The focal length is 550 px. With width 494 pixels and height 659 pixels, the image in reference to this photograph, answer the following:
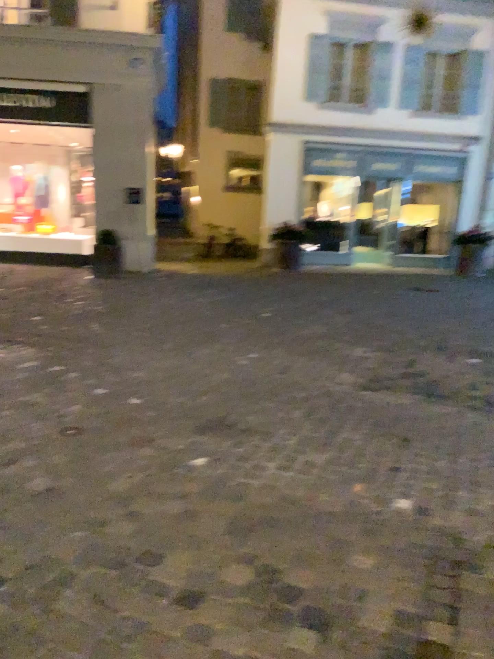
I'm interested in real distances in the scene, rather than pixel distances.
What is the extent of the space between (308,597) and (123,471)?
1.16 meters

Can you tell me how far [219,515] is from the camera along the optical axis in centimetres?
236

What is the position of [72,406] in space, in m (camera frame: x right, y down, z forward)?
(-1.11, 0.54, 3.48)

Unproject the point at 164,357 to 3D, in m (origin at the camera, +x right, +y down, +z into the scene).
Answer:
(-0.69, 0.30, 4.64)

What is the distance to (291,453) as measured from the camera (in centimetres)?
298

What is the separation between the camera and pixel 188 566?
203 centimetres

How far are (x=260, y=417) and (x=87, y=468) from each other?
1.18m

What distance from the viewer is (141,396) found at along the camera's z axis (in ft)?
12.2

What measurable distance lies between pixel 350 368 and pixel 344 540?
2551 millimetres

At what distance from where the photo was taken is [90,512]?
92.0 inches

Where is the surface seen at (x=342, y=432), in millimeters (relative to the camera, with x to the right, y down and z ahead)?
(582, 667, 3312)

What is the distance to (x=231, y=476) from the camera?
2693 mm

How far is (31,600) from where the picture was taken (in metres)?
1.85

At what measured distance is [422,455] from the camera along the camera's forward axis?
304 cm

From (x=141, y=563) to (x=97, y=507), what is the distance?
44cm

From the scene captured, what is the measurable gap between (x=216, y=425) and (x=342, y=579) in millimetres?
1457

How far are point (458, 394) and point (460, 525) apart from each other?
1.99m

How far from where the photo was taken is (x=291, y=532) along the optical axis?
2250mm
